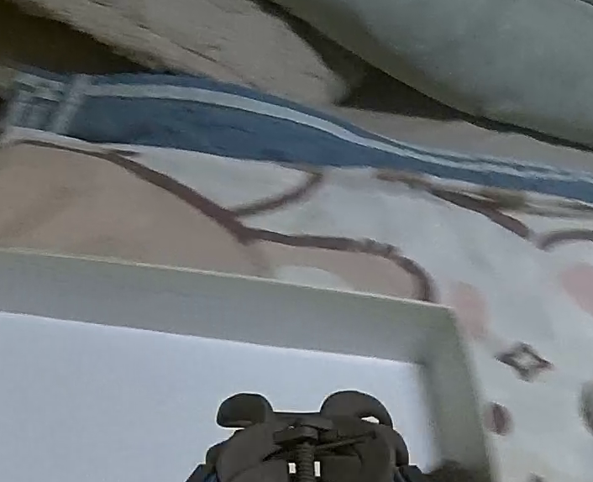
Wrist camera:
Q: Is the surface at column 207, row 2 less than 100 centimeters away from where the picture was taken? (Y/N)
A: Y
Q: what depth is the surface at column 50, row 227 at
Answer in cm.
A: 42.5 centimeters.
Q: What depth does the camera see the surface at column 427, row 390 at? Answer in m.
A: Somewhere near 0.379 meters.
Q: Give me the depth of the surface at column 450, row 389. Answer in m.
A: I'd say 0.357 meters.
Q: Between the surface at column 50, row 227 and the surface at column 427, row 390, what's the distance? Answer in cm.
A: Roughly 28.1 centimeters in a straight line.
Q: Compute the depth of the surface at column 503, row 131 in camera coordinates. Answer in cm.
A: Roughly 66.4 centimeters.
